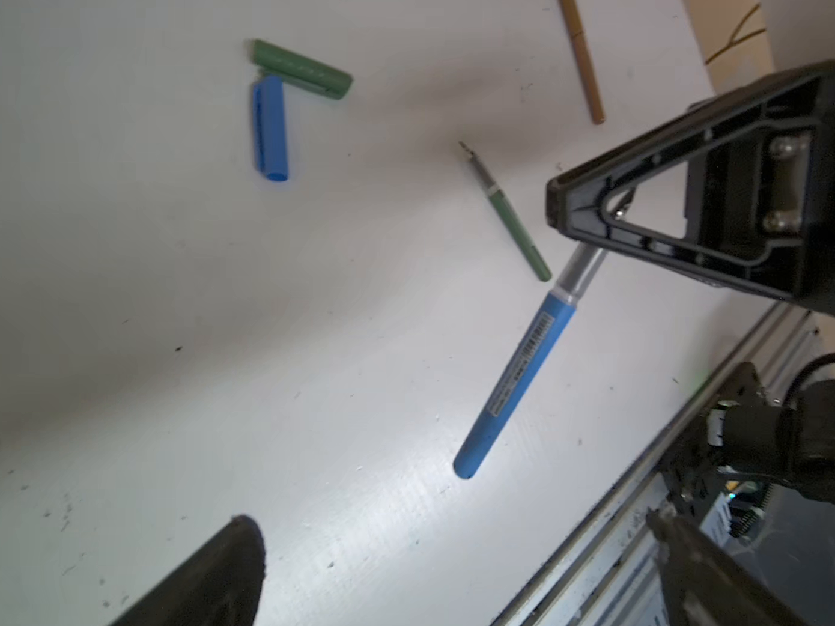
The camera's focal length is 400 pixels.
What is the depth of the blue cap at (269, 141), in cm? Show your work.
Real size ≈ 5.9 cm
Opposite edges: (266, 76), (272, 181)
Size in the image = sqrt((272 - 266)^2 + (181 - 76)^2) = 105 px
Depth = focal length * real size / size in the image = 400 * 5.9 / 105 = 22.5 cm
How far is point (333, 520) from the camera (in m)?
0.233
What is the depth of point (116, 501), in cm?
18.8
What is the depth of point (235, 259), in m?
0.225
